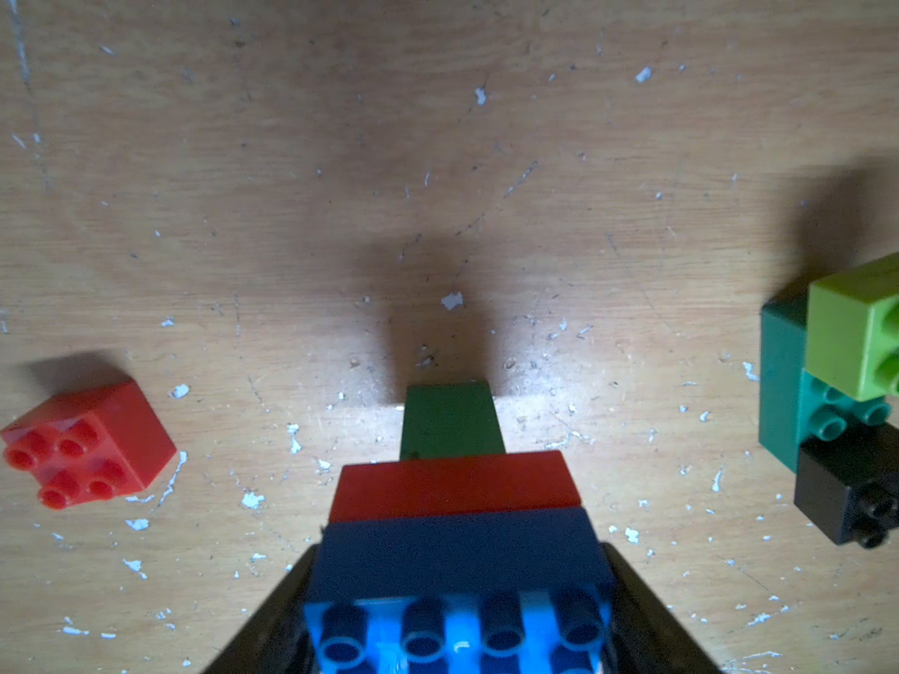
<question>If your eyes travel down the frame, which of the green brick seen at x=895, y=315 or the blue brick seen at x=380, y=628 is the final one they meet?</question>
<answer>the blue brick</answer>
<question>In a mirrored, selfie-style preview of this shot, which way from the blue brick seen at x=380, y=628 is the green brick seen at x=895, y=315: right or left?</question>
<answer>left</answer>
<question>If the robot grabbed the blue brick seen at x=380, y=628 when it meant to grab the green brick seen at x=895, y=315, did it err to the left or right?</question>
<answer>left</answer>
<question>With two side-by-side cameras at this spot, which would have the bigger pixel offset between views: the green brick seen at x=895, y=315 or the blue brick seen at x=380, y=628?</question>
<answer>the blue brick</answer>
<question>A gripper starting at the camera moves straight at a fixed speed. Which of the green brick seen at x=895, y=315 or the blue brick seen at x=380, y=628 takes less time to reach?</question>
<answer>the blue brick</answer>
